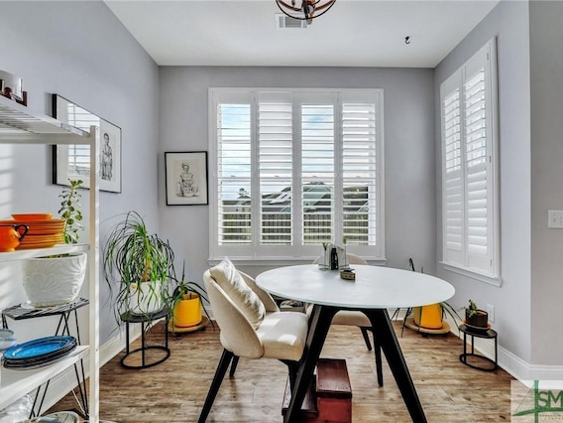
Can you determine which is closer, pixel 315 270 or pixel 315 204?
pixel 315 270

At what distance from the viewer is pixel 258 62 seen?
3.24 meters

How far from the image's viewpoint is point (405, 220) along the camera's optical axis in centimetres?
330

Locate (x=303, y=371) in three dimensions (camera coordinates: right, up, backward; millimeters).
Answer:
(115, -808, -1481)

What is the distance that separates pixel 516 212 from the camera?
2089 mm

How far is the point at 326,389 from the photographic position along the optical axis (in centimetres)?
149

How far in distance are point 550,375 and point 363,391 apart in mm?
1309

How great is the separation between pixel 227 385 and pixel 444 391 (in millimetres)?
1470

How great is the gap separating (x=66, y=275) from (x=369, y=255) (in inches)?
108

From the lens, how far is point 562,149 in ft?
6.37

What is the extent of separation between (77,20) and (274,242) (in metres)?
2.46

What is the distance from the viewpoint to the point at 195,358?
2.45m

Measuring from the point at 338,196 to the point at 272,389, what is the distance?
202 cm

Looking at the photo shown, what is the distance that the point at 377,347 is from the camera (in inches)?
81.3

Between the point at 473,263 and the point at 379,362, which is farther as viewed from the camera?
the point at 473,263

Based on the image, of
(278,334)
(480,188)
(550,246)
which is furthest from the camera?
(480,188)

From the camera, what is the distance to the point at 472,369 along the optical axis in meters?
2.17

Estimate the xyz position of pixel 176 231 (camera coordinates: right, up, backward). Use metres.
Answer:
(-1.17, -0.23, -3.39)

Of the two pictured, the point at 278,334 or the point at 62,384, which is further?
the point at 62,384

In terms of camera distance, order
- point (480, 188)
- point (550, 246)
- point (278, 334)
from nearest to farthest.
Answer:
point (278, 334)
point (550, 246)
point (480, 188)

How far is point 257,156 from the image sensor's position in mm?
3328

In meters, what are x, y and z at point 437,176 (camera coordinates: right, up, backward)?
(1.77, 0.40, -3.24)

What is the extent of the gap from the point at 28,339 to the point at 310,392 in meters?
1.62
